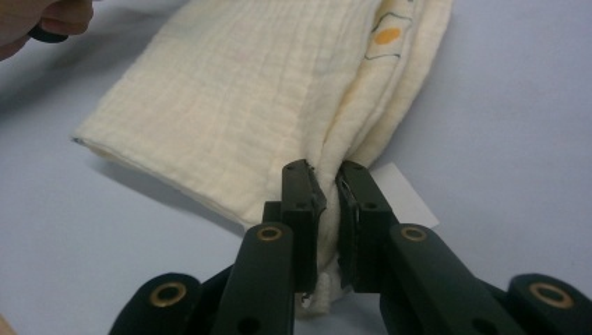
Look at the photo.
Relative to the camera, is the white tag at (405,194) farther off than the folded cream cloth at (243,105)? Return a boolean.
false
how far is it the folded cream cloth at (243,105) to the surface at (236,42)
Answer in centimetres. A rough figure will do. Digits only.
5
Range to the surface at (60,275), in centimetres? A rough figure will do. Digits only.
14
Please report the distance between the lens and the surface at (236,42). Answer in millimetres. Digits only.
182
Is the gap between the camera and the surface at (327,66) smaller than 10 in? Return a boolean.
true
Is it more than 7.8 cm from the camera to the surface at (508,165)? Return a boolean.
true
